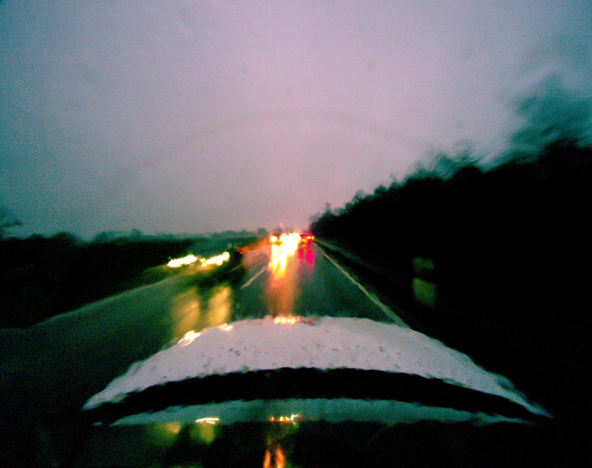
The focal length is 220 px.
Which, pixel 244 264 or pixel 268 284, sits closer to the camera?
pixel 268 284

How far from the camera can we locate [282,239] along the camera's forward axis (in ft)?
123

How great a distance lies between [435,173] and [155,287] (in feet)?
48.0

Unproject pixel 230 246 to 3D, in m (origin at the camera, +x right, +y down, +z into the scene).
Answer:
(-3.48, 0.67, 11.13)

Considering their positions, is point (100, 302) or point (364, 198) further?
point (364, 198)

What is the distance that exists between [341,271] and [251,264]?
4.85 metres

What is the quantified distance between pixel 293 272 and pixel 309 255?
16.4m

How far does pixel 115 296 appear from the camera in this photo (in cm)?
617

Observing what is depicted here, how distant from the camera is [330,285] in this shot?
6483mm

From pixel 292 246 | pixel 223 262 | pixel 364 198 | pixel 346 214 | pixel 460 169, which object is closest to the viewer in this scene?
pixel 223 262

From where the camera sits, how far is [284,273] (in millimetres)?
8563

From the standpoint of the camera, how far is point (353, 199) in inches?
1490

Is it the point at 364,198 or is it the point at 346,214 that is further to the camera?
the point at 346,214

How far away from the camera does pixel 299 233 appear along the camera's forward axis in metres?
24.9

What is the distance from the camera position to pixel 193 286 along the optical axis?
28.8ft

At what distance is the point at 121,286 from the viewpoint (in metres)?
7.60

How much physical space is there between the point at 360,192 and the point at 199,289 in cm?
2869

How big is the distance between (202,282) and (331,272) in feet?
16.7

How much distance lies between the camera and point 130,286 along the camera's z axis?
7.64 meters

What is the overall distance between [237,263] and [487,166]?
13046 mm

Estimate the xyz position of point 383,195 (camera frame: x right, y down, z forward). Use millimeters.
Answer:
(8975, -3949, 23817)

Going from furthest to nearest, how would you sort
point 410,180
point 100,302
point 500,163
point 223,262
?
point 410,180 > point 500,163 > point 223,262 > point 100,302

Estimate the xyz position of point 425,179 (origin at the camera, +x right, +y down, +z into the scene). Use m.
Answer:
(8.10, -3.42, 14.29)
